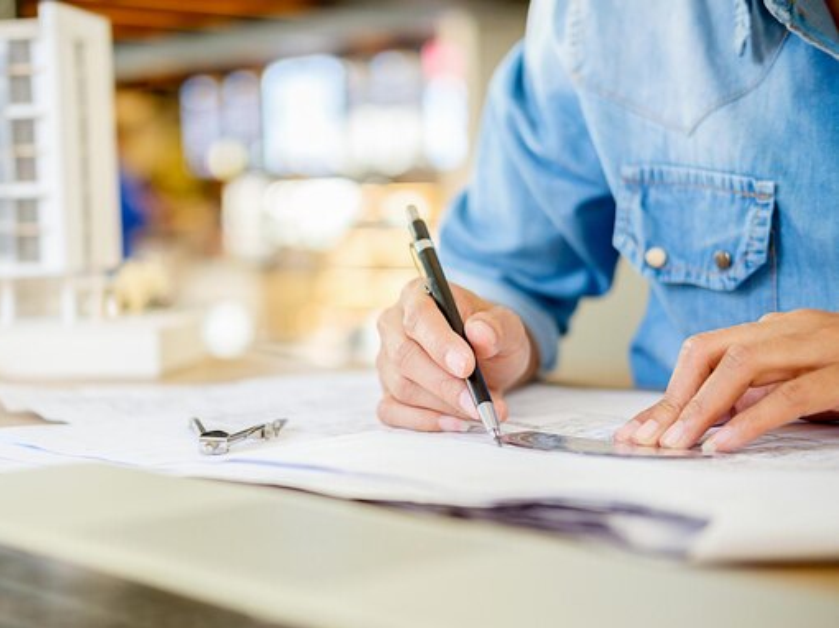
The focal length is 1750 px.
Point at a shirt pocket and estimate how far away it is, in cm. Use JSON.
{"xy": [699, 242], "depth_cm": 108.7}
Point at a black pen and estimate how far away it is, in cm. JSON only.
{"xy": [451, 318], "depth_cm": 94.9}
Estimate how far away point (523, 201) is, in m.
1.204
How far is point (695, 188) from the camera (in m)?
1.077
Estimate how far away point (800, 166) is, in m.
1.030
